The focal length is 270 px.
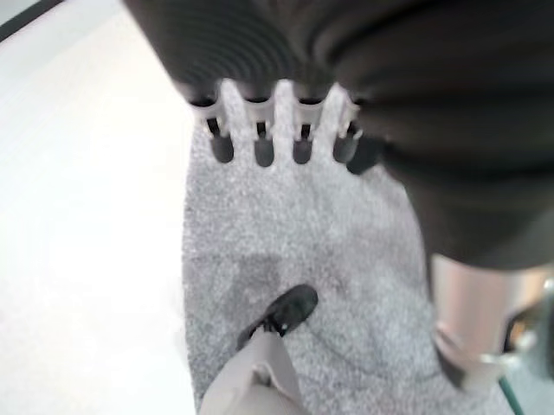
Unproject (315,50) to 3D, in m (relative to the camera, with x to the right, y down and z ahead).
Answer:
(0.007, -0.036, 0.057)

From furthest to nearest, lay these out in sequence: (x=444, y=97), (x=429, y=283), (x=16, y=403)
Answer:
(x=16, y=403) → (x=429, y=283) → (x=444, y=97)

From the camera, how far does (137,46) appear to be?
0.748 metres

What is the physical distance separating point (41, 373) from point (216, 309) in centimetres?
41.5

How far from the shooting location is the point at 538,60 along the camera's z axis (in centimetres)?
3.6

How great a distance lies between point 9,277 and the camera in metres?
0.621

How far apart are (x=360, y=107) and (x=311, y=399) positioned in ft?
2.066

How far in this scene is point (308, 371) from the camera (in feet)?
1.852

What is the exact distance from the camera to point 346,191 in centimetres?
65.4

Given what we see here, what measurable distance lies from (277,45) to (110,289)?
71.1 centimetres

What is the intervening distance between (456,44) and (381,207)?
0.649m

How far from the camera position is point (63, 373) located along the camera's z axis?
58.1 centimetres

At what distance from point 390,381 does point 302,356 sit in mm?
189

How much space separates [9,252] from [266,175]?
2.121 ft

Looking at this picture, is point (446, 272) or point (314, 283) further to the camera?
point (314, 283)

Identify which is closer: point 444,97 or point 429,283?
point 444,97

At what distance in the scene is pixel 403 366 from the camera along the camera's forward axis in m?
0.562

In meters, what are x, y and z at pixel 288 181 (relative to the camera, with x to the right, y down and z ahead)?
(0.012, -0.096, 0.653)

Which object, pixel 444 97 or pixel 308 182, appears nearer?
pixel 444 97

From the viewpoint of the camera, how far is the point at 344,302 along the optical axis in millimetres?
591

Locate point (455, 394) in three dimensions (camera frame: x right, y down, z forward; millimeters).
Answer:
(359, 364, 554)

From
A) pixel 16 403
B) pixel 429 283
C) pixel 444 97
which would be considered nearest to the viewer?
pixel 444 97

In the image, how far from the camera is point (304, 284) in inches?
23.49
